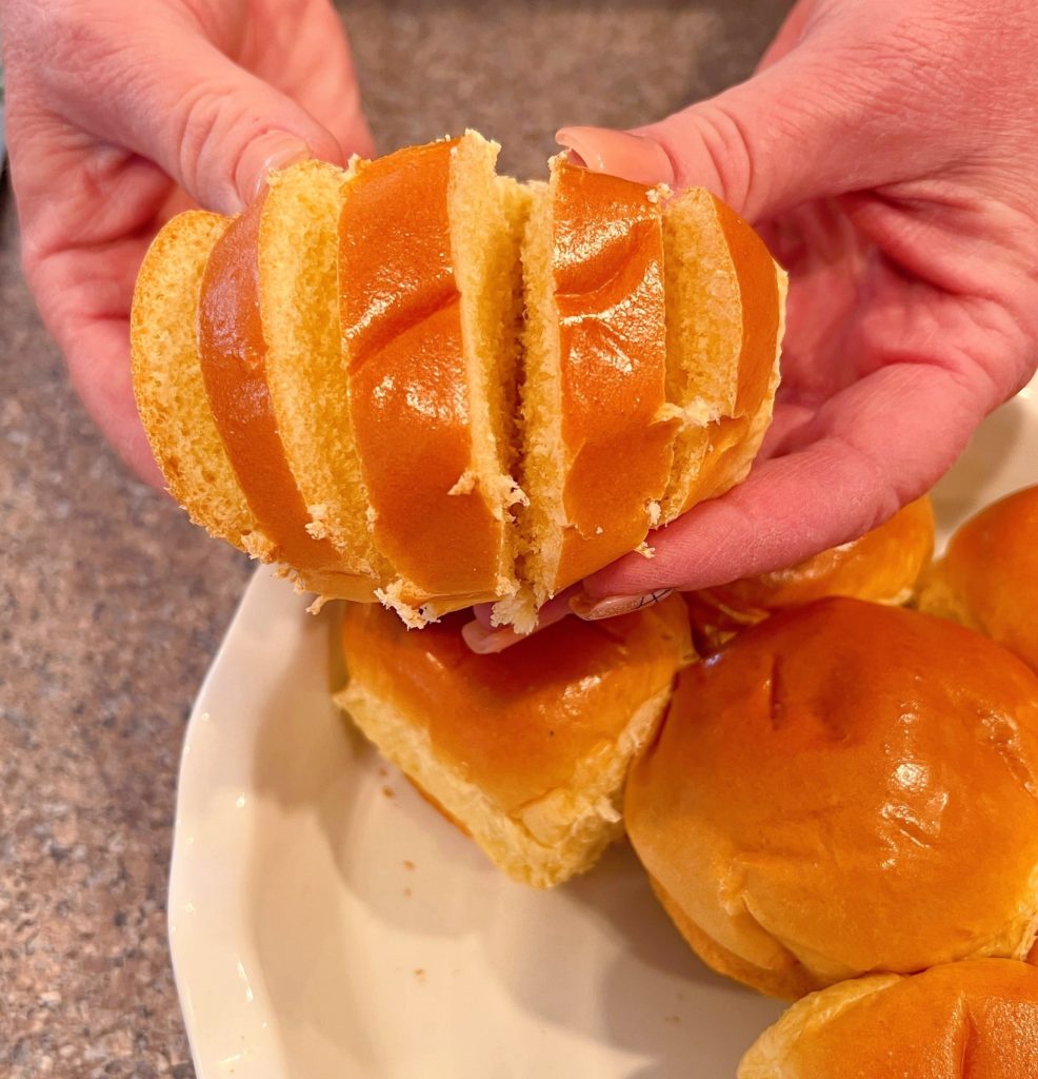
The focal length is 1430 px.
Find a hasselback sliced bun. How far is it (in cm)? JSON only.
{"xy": [455, 374], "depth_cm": 22.3}
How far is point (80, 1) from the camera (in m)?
0.305
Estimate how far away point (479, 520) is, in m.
0.225
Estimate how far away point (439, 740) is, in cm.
30.5
